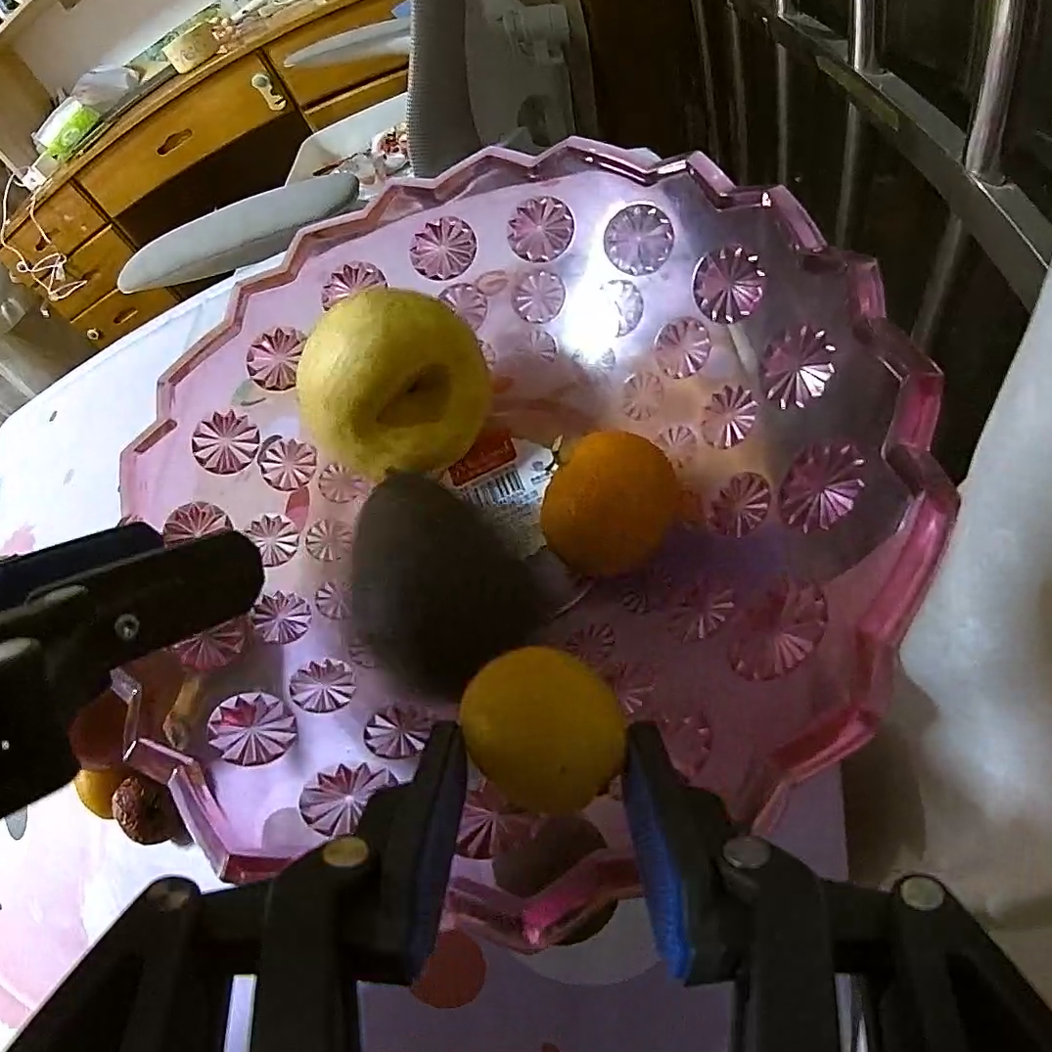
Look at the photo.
Flicking between left and right images of a stereo camera here, which would appear to jump more: the yellow pear or the yellow-orange citrus fruit at <540, 726>?
The yellow-orange citrus fruit.

A tray lid slides in from the camera's right side. Which is hidden first: the small orange at <609, 501> or the dark avocado?
The small orange.

If a cover slid in from the right edge of the image, would the dark avocado be hidden after or before the small orange at <609, 501>?
After.

Ranking the objects by how close they appear to the image's bottom edge, closest first, does the yellow pear rank above the dark avocado?
No.

If the camera focused exactly on the small orange at <609, 501>, would the yellow-orange citrus fruit at <540, 726> be blurred because it lies behind the focus or in front of the focus?
In front of the focus.

